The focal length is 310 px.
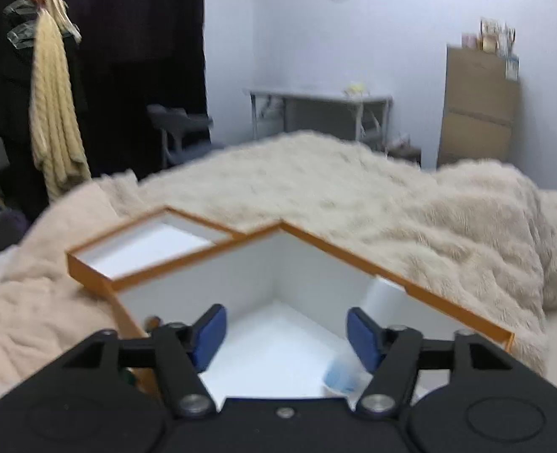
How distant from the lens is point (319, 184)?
1.021 meters

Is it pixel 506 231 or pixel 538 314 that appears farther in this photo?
pixel 506 231

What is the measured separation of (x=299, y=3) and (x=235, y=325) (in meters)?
2.558

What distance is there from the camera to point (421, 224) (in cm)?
53.0

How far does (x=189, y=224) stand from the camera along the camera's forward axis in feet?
2.057

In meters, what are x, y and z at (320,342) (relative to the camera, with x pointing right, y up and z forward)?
(0.049, -0.135, 0.350)

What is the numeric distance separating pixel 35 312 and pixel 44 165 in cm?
114.6

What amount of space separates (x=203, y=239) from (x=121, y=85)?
157.2 cm

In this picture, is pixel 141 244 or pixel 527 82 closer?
pixel 141 244

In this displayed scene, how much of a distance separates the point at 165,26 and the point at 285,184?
165.6cm

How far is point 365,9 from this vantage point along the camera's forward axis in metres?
1.762

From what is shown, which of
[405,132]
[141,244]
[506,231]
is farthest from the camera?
[405,132]

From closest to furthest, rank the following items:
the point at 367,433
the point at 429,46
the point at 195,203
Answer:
the point at 367,433 < the point at 195,203 < the point at 429,46

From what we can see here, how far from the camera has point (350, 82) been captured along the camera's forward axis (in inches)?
81.10

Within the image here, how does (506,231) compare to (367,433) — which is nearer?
(367,433)

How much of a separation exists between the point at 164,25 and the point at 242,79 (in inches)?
36.92

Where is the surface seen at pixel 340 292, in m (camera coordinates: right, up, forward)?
(0.069, -0.072, 0.339)

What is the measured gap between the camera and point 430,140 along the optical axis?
181.8cm

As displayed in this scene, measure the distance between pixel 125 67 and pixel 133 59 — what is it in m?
0.075

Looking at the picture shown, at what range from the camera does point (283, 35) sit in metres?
2.272

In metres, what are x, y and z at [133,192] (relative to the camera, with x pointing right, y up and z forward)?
(-0.451, 0.109, 0.902)

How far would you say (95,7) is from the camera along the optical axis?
1299 millimetres

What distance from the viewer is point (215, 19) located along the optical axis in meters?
2.119
